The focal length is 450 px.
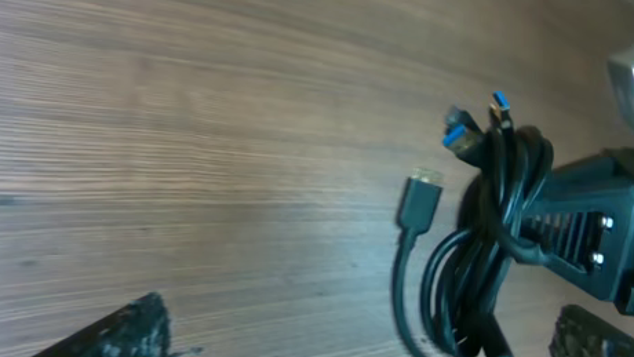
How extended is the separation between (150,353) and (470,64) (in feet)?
1.631

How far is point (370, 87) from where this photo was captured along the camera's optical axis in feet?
1.407

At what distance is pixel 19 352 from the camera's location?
0.281 metres

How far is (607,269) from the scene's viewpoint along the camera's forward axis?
0.214 metres

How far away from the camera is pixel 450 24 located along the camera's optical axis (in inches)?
19.49

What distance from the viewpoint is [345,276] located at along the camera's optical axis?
0.398 m

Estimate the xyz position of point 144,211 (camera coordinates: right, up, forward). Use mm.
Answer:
(-117, -22, 320)

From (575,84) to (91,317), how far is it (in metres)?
0.663

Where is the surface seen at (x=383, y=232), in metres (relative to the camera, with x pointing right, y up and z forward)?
(0.064, -0.051, 0.424)

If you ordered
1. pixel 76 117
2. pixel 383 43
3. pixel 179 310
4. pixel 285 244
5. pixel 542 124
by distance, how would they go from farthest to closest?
1. pixel 542 124
2. pixel 383 43
3. pixel 285 244
4. pixel 179 310
5. pixel 76 117

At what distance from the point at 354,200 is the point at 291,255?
3.11 inches

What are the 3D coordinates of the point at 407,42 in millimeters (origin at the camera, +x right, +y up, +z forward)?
(95, 144, 458)

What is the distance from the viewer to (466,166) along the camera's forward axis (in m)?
0.490

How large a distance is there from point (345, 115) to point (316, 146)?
0.146ft

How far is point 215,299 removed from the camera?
340mm

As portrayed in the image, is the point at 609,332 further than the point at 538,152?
No

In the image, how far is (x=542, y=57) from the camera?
1.927ft

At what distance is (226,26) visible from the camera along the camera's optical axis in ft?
1.182

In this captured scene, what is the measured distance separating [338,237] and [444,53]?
247 mm

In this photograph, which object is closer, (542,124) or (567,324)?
(567,324)

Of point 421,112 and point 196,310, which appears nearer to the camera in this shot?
point 196,310

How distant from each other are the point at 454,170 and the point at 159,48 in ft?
1.031

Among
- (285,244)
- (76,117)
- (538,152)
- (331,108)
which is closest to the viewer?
(538,152)
